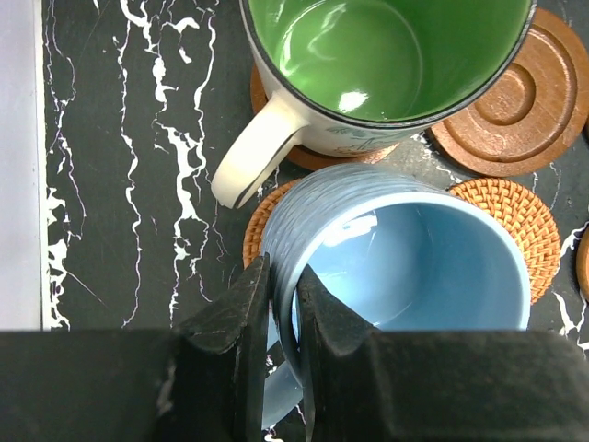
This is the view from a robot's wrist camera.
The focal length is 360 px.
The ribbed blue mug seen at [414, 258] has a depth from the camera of 18.2 centimetres.
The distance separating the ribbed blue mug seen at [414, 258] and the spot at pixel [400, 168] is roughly 8.4 centimetres.
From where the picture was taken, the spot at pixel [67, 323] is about 25.5 centimetres away.
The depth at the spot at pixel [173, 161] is 24.6 centimetres.
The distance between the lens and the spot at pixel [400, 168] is 24.4 centimetres.
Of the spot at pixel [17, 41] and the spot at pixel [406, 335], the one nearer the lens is the spot at pixel [406, 335].
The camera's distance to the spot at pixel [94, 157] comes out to 24.6 centimetres.
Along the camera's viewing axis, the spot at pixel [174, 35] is 23.9 centimetres out.
